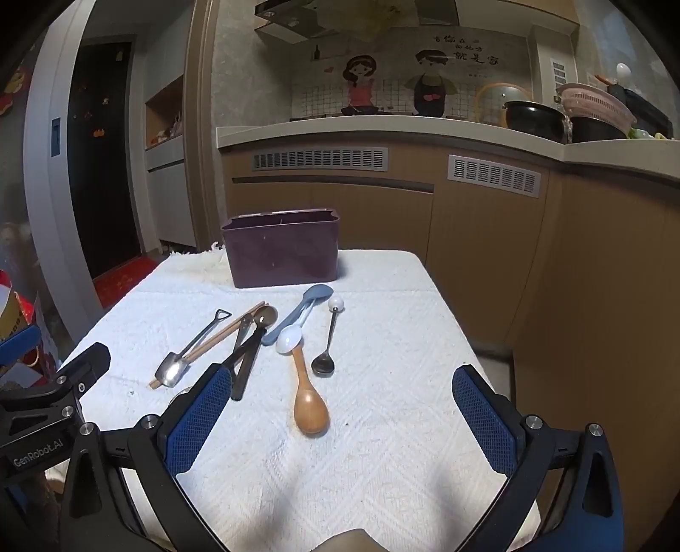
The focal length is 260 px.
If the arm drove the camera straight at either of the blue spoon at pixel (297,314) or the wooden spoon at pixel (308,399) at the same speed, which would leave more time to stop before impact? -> the blue spoon
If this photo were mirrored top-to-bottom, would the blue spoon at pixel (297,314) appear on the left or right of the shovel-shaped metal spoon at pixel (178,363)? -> right
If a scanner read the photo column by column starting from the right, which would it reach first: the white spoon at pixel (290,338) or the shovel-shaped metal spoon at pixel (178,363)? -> the white spoon
